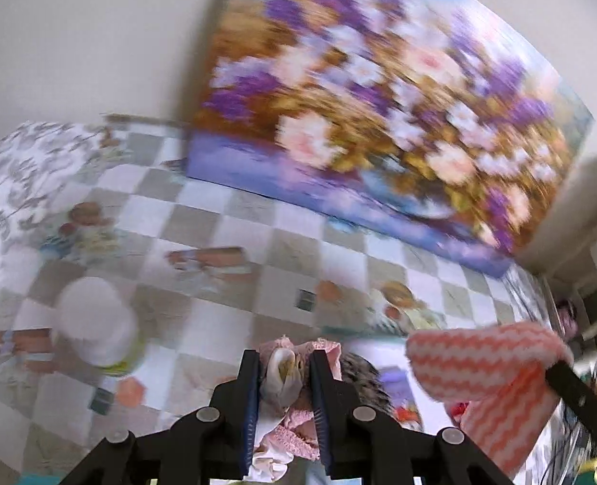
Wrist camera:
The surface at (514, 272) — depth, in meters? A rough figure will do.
0.53 m.
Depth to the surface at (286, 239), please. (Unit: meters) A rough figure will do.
0.38 m.
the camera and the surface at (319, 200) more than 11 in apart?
Yes.
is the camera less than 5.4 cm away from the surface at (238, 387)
No.
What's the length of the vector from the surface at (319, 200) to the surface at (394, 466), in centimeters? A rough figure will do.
38 cm.
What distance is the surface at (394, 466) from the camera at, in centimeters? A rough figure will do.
5 cm.
